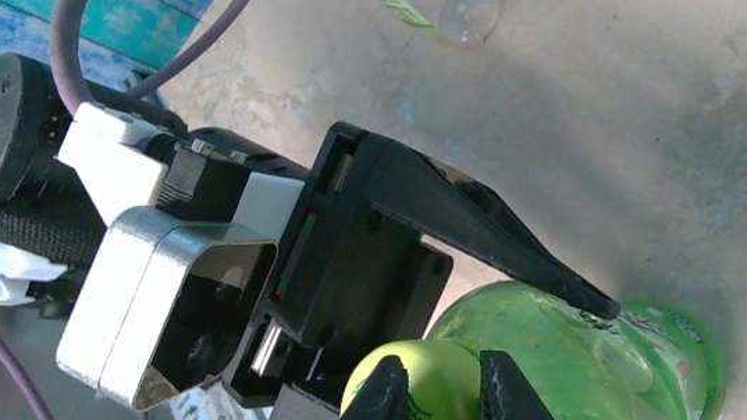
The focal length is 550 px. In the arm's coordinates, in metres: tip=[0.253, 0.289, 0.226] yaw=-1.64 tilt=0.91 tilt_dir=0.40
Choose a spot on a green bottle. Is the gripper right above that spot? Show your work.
Green bottle: at (629, 384)
Where the gripper would land: (449, 382)
Error right in the picture ≈ 0.014 m
Error up in the picture ≈ -0.003 m
Picture right, in the arm's axes = (cos(yaw), sin(yaw)) = (cos(-1.64), sin(-1.64)) = (-0.069, -0.998)
Picture up, in the arm's axes = (-sin(yaw), cos(yaw)) = (0.998, -0.069)
Move = error right * picture right + error up * picture up = 0.014 * (-0.069, -0.998) + (-0.003) * (0.998, -0.069) = (-0.004, -0.014) m
New position = tip + move = (0.253, 0.289) + (-0.004, -0.014) = (0.249, 0.275) m
Length of the move = sqrt((-0.004)^2 + (-0.014)^2) = 0.015 m
Lined up (within 0.02 m)? 0.015 < 0.02, so yes
